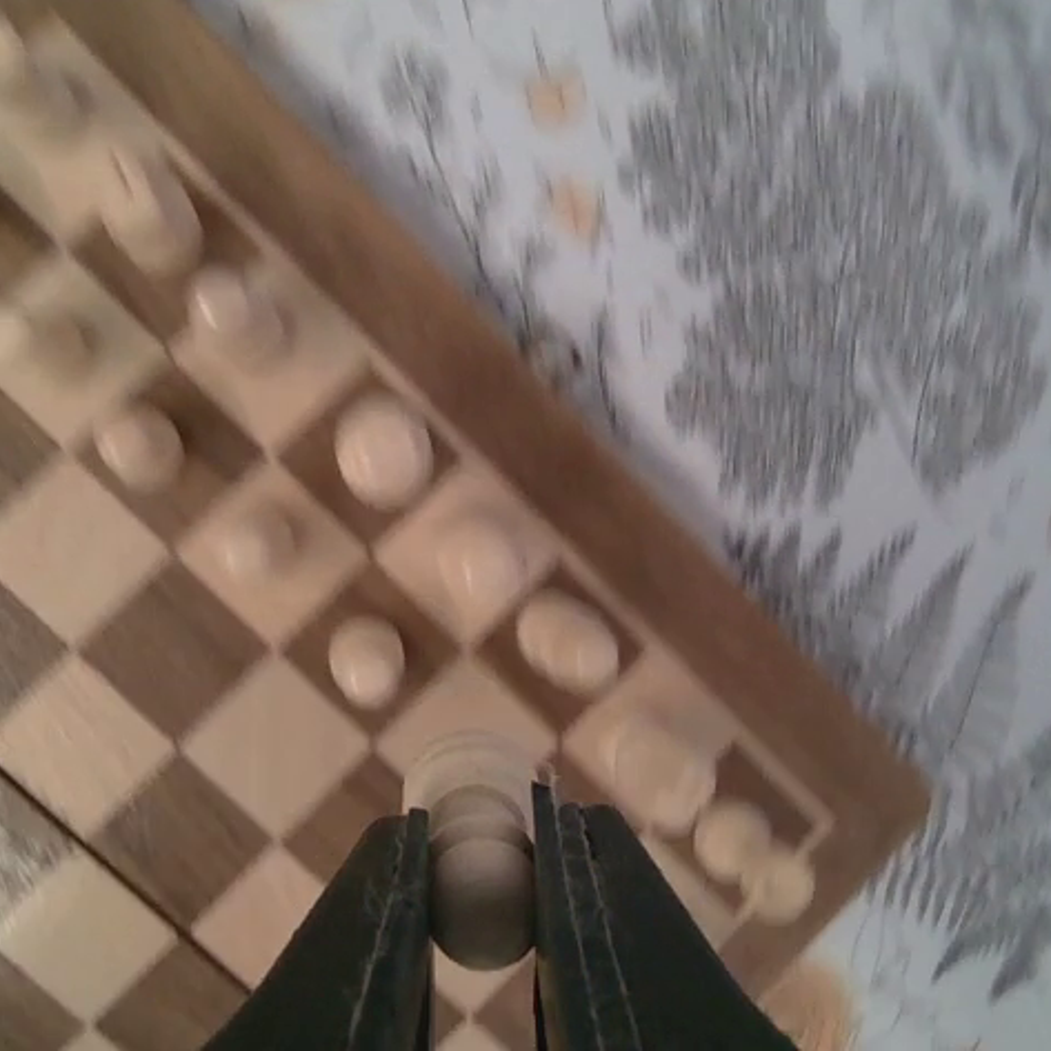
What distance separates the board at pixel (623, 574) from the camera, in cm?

Approx. 22 centimeters.

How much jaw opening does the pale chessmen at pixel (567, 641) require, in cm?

Approx. 2 centimeters.

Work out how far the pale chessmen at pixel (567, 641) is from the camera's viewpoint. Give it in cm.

Approx. 21 centimeters.

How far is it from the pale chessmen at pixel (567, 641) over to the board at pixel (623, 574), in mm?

Approx. 22 millimeters.

